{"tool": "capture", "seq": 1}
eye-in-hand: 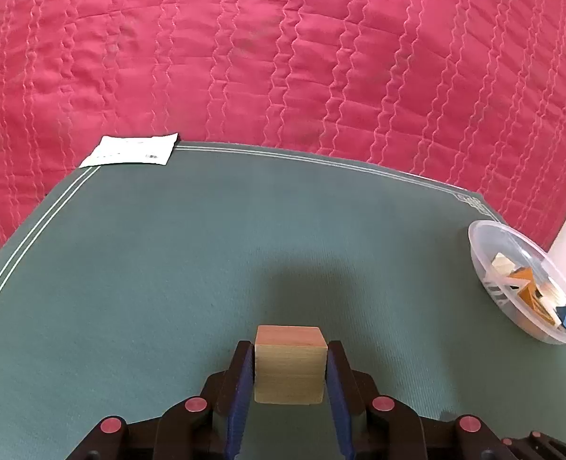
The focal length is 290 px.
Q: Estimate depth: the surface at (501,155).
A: 520 mm
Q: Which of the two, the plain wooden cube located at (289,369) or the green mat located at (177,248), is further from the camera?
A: the green mat
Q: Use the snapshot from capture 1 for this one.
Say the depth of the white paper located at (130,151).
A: 404 mm
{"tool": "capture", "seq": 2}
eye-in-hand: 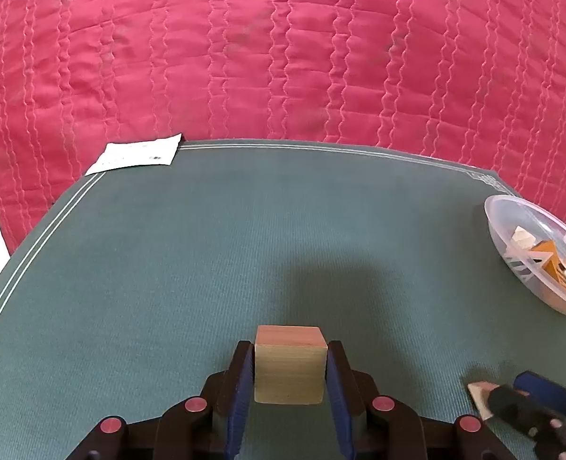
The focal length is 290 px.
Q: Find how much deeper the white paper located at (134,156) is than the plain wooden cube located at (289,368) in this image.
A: 301 mm
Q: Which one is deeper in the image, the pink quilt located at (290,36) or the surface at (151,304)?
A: the pink quilt located at (290,36)
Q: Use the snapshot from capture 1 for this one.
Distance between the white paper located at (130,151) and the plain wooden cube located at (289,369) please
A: 425 mm
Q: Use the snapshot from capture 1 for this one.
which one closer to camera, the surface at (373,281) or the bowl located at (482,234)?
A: the surface at (373,281)
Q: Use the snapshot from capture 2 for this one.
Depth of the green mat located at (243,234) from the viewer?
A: 263 mm
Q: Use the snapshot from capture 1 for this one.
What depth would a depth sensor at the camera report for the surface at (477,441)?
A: 46 mm
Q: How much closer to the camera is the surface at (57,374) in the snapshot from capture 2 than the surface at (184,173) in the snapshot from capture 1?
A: 244 mm
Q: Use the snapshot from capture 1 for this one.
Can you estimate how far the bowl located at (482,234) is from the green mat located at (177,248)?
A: 379 mm
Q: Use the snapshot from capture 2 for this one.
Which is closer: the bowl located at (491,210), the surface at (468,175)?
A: the bowl located at (491,210)
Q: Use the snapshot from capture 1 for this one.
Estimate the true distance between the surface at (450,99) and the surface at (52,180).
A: 804 mm
